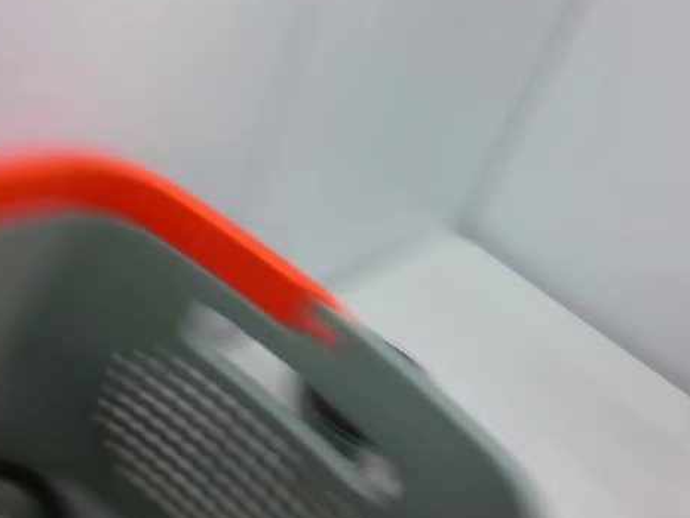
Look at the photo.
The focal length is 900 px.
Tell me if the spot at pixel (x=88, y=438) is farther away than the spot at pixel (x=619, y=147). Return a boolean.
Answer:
false
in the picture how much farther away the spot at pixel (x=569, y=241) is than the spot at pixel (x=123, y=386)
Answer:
about 394 millimeters
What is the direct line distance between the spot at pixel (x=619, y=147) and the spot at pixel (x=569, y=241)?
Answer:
about 99 millimeters
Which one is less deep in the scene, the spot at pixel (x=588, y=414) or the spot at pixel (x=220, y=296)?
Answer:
the spot at pixel (x=220, y=296)
